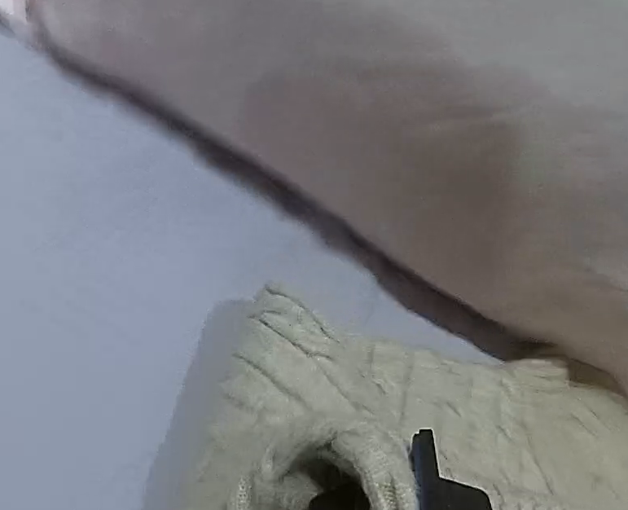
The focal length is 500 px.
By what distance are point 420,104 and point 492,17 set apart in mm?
34

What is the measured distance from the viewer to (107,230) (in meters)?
0.147

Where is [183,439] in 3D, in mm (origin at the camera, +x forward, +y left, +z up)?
(126, 36, -48)

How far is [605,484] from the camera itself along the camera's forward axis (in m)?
0.168

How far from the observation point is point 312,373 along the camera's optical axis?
0.479 feet

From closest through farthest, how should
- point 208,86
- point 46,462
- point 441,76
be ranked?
point 46,462 < point 441,76 < point 208,86

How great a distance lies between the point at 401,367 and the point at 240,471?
0.232 feet

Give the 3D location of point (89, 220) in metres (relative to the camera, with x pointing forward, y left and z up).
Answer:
(0.146, 0.071, 0.013)

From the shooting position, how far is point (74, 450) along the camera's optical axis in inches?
4.38

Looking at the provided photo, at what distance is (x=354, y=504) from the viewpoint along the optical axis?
88 mm

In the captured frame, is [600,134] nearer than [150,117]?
Yes

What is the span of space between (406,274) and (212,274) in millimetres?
76

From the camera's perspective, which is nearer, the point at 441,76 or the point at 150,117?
the point at 441,76

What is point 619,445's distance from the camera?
18.4 centimetres

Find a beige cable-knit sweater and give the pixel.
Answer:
(401, 410)

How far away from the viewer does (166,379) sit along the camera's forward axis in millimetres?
133

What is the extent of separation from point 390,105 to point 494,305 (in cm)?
8.9

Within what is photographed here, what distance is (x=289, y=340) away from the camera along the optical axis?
0.149 metres
